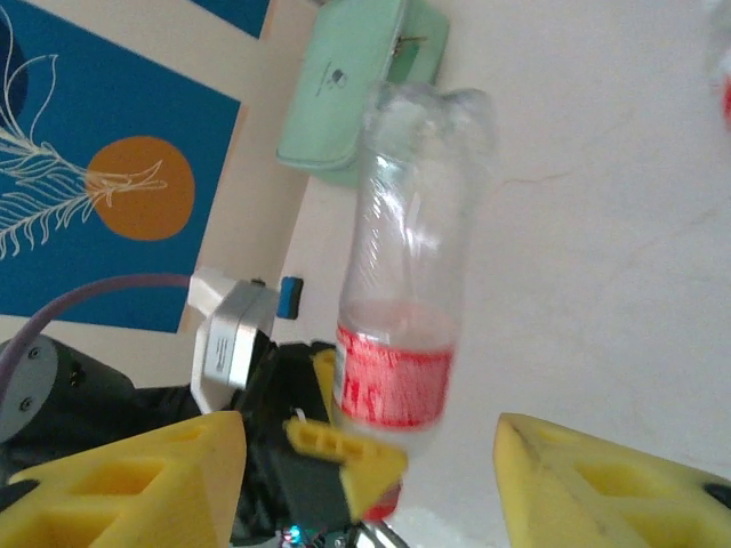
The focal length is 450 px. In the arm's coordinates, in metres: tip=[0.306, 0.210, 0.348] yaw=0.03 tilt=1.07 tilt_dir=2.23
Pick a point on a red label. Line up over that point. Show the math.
Red label: pixel (390, 387)
Where the gripper would land: (719, 426)
Gap right in the image ≈ -0.081 m
Gap up in the image ≈ 0.017 m
Image right, in the arm's axes = (cos(yaw), sin(yaw)) = (cos(0.03), sin(0.03)) = (1.000, 0.030)
Image up, in the arm's axes = (-sin(yaw), cos(yaw)) = (-0.030, 1.000)
Move = gap right · image right + gap up · image up = -0.081 · (1.000, 0.030) + 0.017 · (-0.030, 1.000) = (-0.082, 0.015) m
Goal = tip + move = (0.306, 0.210) + (-0.082, 0.015) = (0.224, 0.225) m
Length of the move = √((-0.082)² + 0.015²) = 0.083 m
Lined up before the move (within 0.02 m)? 0.083 ≥ 0.02, so no
